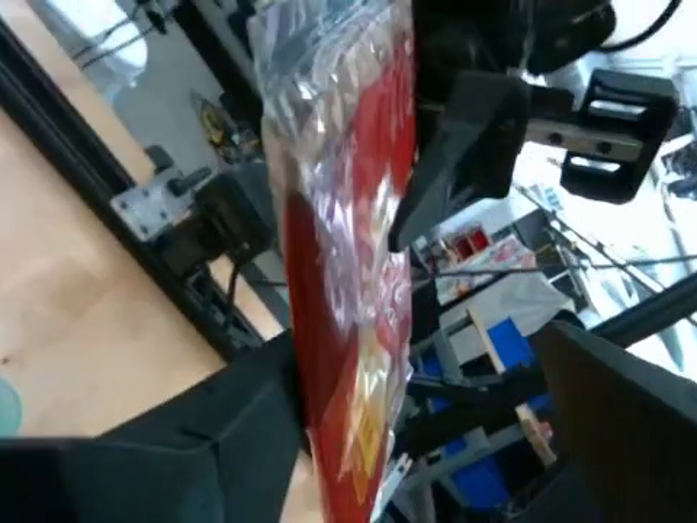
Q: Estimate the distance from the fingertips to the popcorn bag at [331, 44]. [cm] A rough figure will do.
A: 7
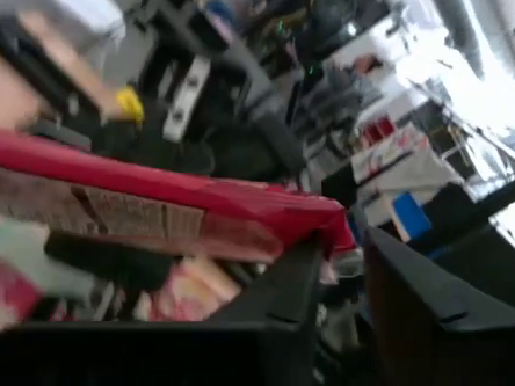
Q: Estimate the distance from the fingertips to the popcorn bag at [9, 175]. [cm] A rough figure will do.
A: 8
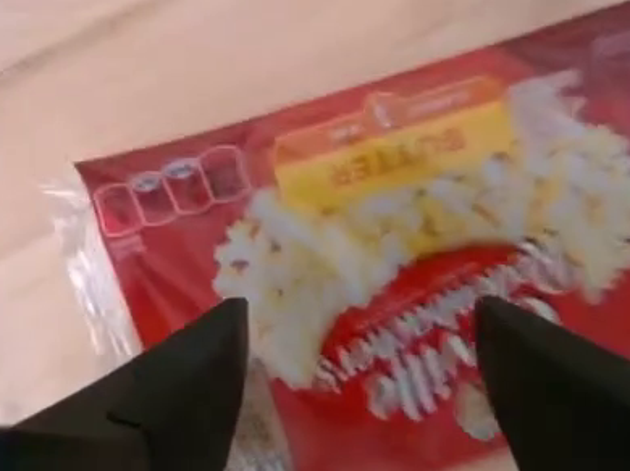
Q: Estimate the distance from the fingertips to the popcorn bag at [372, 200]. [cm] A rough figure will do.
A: 4
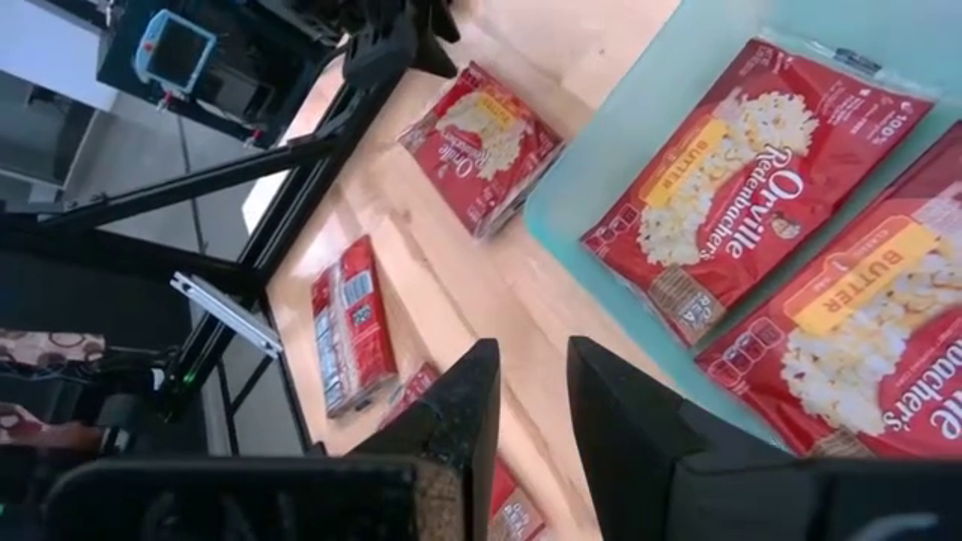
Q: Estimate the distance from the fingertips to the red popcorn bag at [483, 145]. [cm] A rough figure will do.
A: 33
